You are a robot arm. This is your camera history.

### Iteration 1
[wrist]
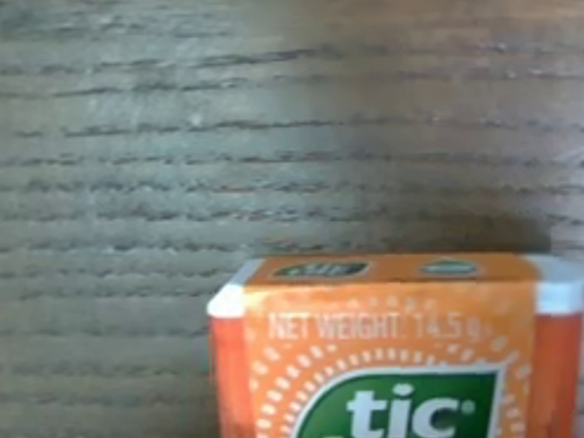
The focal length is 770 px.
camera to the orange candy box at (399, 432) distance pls 0.073 meters
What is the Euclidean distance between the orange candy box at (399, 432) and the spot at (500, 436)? 0.010 meters
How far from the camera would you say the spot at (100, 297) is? 0.090 meters

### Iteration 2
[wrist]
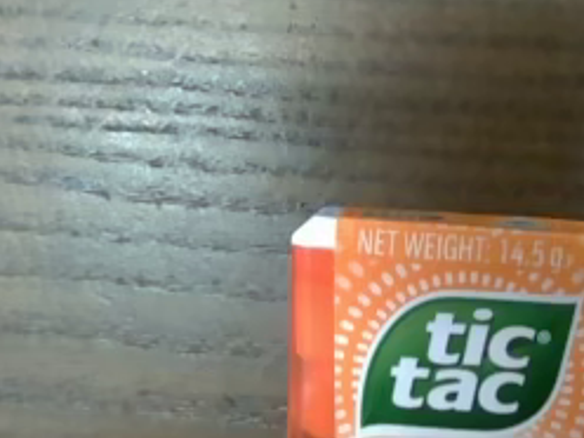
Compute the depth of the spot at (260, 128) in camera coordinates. 0.093 meters
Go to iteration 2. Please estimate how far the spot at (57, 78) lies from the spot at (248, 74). 0.023 meters
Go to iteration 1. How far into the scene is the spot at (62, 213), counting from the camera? 0.089 meters
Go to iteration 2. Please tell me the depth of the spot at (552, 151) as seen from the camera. 0.088 meters
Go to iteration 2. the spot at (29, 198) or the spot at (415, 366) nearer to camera the spot at (415, 366)
